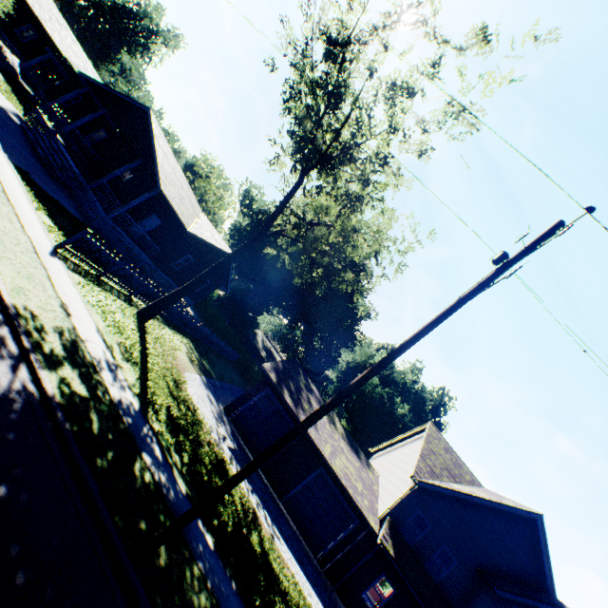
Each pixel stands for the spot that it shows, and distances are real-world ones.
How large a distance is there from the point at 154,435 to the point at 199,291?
74.4 feet

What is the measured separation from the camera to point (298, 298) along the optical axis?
4738cm

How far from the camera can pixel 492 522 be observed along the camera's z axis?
1694 cm

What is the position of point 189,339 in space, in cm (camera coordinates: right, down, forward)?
(-841, 262, 2233)

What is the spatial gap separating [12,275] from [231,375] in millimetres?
24926

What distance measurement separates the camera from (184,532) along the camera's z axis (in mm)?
7148

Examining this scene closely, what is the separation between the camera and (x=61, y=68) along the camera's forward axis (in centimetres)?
3016

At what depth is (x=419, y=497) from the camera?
17281 mm

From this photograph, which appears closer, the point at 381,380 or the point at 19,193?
the point at 19,193

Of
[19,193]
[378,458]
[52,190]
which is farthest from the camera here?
[378,458]

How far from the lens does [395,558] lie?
15.4 metres

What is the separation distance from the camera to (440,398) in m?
59.1

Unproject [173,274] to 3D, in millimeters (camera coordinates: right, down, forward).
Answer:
(-10769, -2467, 25062)

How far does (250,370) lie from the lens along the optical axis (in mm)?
39938

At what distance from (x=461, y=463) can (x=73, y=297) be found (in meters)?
25.4

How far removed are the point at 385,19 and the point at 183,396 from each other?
1839 cm

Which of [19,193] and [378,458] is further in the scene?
[378,458]

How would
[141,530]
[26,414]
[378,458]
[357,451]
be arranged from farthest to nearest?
1. [378,458]
2. [357,451]
3. [141,530]
4. [26,414]

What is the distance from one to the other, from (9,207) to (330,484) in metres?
18.9

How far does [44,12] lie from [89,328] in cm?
4001

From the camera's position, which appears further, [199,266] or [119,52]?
[119,52]

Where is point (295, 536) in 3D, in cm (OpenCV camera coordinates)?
(-42, 1200, 1570)

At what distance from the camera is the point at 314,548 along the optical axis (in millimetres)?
16500
